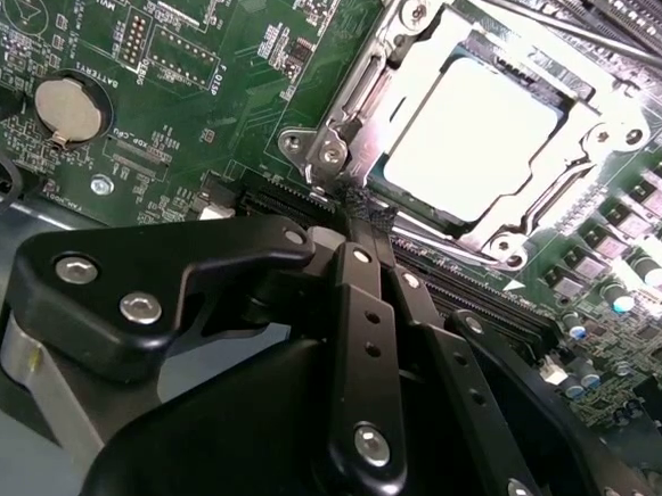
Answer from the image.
What distance separates point [66, 289] from the cpu cover located at [554, 167]?
approx. 140 millimetres
Please tell me the depth of the round coin battery located at [67, 110] as seen from the camera.
approx. 138 millimetres
Quick one: depth of the cpu cover located at [554, 167]?
approx. 145 millimetres
From where this photo was taken, how far away is point [70, 387]?
approx. 65 millimetres
Checking: how far is point [18, 211] from my camera right now?
approx. 154 millimetres
Can you tell how far point [324, 5] is from the camera?
approx. 126 millimetres
